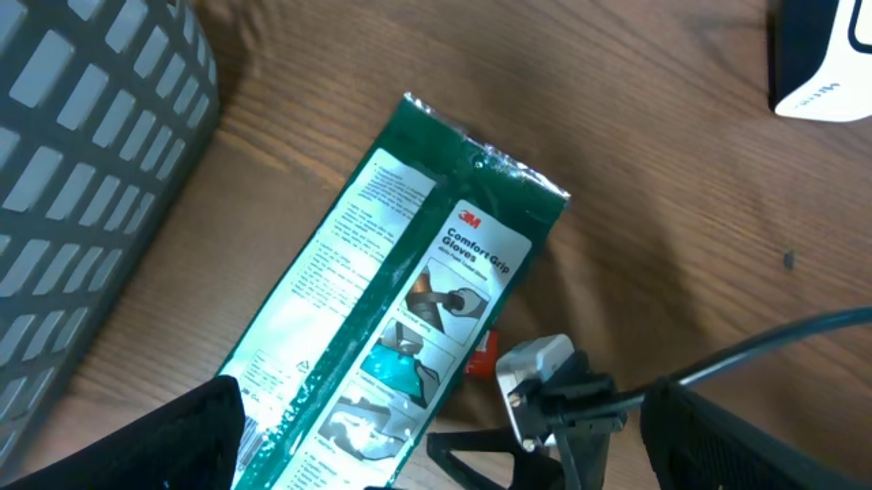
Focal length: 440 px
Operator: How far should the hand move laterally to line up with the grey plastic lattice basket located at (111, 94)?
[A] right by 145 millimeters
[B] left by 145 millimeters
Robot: B
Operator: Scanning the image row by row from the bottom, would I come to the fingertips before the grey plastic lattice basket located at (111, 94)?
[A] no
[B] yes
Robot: B
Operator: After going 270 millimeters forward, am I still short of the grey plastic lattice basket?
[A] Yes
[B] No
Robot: B
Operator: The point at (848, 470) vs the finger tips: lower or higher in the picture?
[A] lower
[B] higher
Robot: A
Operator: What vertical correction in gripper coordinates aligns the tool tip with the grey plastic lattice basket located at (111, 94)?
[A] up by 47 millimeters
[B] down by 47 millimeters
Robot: A
